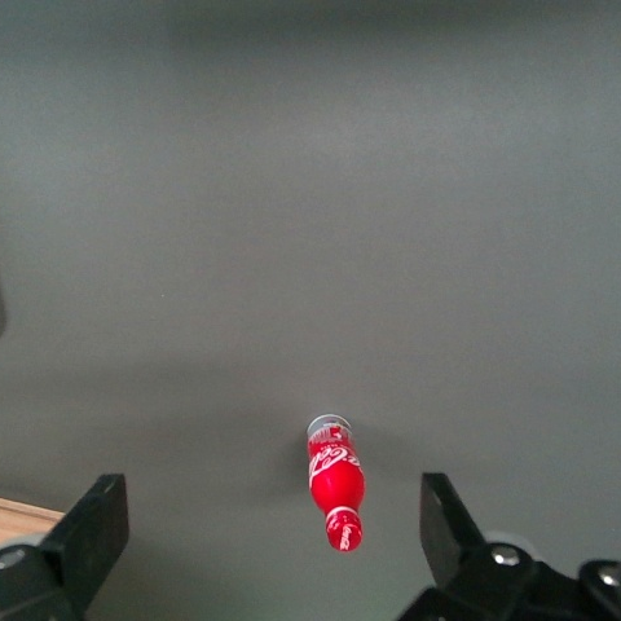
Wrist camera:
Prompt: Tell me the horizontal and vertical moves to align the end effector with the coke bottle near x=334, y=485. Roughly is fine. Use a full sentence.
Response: Aligning the claw with the coke bottle near x=334, y=485 in the gripper's frame takes 0.04 meters to the right and 0.14 meters down.

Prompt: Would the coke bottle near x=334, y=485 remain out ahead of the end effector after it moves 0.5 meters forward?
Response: no

